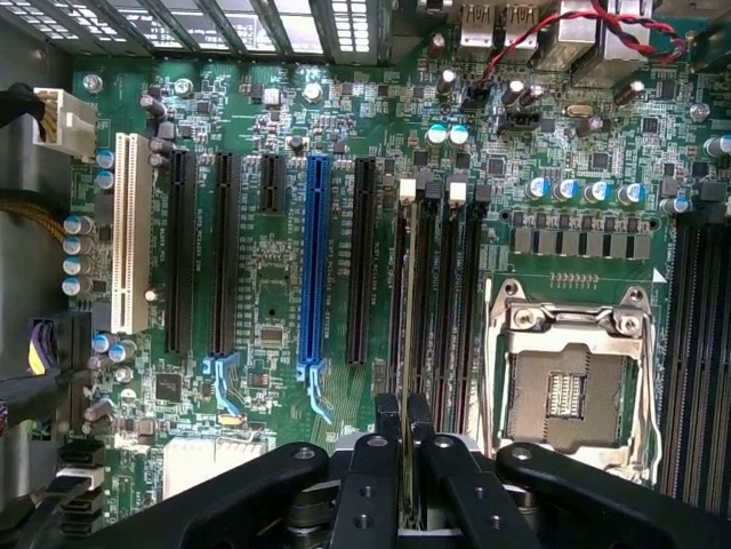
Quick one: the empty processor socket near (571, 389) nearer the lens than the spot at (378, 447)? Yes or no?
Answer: no
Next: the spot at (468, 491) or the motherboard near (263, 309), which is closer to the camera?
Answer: the spot at (468, 491)
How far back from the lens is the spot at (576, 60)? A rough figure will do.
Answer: 19cm
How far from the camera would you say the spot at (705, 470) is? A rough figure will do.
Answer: 20cm
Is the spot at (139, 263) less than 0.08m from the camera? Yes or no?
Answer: no
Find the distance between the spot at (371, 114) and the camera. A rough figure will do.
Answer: 20cm
